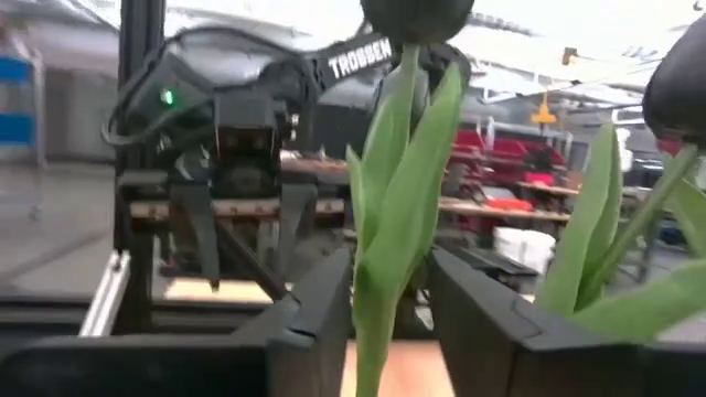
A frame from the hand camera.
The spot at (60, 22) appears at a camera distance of 3.62 m.
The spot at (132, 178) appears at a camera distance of 0.27 m.
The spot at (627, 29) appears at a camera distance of 3.90 m.
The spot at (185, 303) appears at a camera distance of 0.50 m.
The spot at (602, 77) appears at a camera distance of 4.41 m.
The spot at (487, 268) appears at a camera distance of 2.07 m.
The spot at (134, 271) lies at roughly 0.43 m from the camera.
